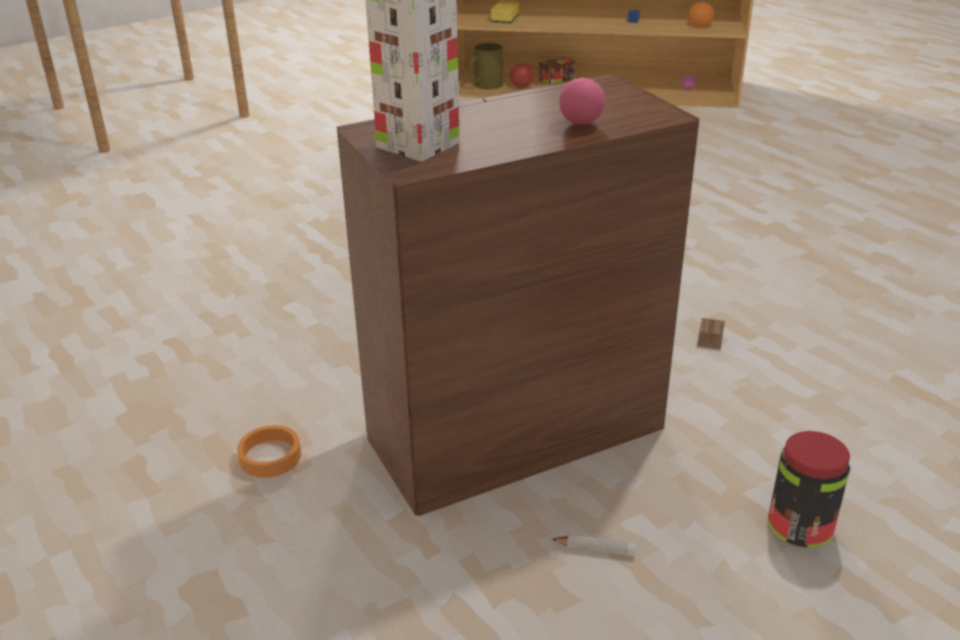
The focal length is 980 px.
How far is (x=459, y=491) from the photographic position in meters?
1.362

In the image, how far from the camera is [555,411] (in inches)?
54.00

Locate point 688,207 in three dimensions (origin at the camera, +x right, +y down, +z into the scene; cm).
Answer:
(27.7, -14.9, 129.5)

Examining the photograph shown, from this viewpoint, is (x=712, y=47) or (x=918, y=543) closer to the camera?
(x=918, y=543)

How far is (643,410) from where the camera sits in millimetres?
1458

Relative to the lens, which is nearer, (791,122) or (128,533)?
(128,533)

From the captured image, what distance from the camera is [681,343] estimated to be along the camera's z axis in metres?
1.696

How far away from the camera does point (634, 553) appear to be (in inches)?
50.10

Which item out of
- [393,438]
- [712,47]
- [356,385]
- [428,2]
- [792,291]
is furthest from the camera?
[712,47]

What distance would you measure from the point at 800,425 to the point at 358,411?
689 millimetres

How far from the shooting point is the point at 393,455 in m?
1.374

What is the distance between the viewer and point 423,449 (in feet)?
4.237

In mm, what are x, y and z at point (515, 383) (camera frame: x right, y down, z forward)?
(48, 85, 1309)

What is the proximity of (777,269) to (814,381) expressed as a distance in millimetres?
368

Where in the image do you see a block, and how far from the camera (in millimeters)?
[711, 333], 1667 millimeters

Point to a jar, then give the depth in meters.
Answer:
[809,488], 1.231 meters

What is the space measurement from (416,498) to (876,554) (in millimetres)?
613

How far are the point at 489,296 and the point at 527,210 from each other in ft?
0.390

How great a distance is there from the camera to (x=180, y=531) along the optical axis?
133.2 centimetres
